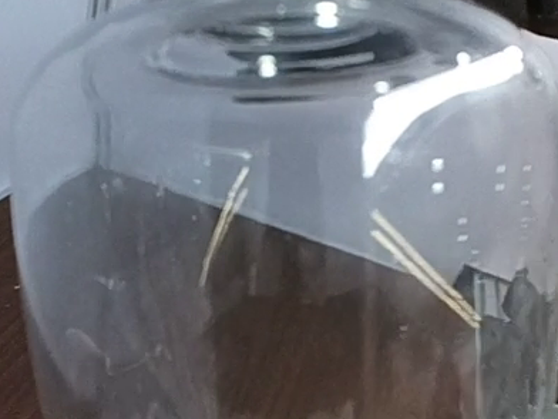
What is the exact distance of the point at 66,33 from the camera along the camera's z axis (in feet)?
2.271

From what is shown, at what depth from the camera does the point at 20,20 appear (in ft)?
1.937

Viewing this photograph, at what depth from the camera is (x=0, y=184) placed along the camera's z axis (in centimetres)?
65.6

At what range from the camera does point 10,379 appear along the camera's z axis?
1.288 ft

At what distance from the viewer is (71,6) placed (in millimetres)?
679

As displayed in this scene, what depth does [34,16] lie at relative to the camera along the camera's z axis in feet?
2.007

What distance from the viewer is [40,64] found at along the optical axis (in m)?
0.659
